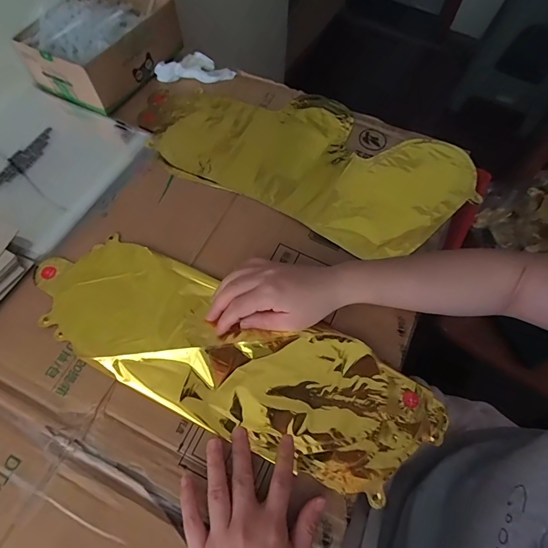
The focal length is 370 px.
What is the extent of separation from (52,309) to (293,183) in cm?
31.2

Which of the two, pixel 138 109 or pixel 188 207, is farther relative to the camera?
pixel 138 109

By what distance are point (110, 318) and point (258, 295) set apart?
0.161 metres

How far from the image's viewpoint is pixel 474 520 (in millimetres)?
318

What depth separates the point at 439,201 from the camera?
0.475 metres

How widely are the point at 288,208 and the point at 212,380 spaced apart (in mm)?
224

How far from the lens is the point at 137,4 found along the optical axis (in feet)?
1.808

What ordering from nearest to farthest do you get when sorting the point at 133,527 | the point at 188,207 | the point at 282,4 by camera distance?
the point at 133,527, the point at 188,207, the point at 282,4

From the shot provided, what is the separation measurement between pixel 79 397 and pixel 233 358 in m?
0.149

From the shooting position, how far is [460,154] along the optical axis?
20.04 inches

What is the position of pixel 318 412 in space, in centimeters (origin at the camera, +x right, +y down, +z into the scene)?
(4.3, 13.4, 35.9)

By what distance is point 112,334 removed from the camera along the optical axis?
37.5cm

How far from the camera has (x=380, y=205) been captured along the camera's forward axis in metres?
0.469

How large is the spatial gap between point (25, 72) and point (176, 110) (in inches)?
8.70

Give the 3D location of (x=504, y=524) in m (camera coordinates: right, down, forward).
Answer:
(0.172, 0.188, 0.278)

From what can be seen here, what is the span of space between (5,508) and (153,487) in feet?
0.404

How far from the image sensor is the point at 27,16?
514 mm

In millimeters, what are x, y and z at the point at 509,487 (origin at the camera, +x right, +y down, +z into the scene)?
(186, 168, 294)

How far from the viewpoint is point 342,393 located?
0.366m

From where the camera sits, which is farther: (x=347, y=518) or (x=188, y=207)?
(x=188, y=207)

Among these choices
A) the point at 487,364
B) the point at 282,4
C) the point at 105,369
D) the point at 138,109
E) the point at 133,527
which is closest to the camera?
the point at 133,527

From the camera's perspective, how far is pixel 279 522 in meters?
0.296

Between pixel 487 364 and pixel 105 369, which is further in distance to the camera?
pixel 487 364
